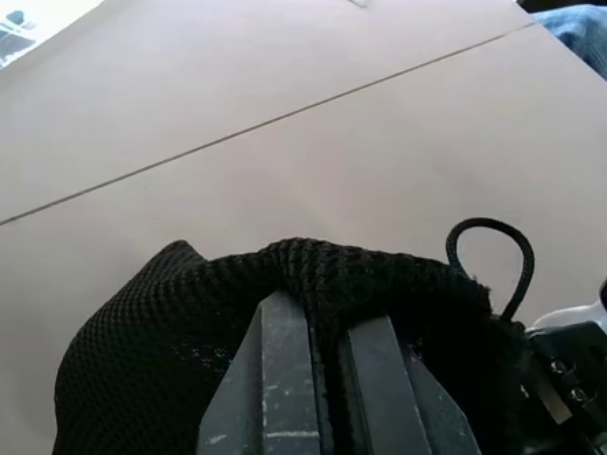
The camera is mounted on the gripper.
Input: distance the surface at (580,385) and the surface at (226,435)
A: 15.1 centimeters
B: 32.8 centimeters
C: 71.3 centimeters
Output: A
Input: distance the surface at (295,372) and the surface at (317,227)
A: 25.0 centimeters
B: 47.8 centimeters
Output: A
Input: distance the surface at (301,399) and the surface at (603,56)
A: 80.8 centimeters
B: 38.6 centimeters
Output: A
